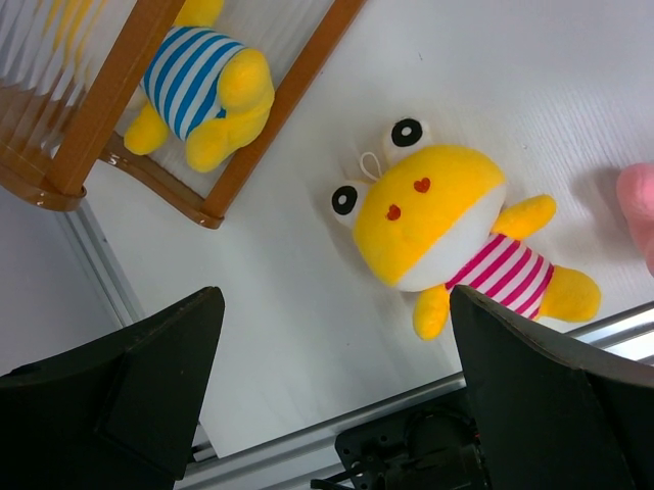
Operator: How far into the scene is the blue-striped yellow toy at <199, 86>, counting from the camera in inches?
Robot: around 11 inches
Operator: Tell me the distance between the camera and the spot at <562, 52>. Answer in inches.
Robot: around 13 inches
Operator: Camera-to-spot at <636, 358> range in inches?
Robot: around 14 inches
